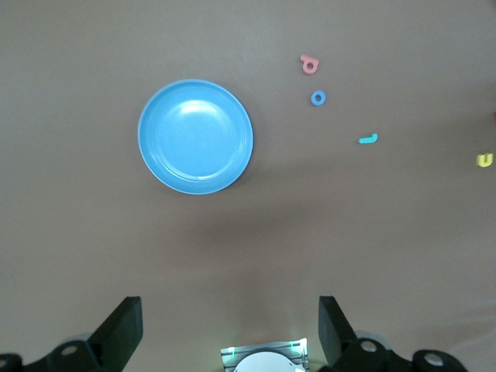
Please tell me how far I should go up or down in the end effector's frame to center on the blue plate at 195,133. Up by 128 mm
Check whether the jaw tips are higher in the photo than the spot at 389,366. Yes
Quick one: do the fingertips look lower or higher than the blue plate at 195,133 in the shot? Lower
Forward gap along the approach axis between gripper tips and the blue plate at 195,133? Roughly 381 mm
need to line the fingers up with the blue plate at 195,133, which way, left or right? Left
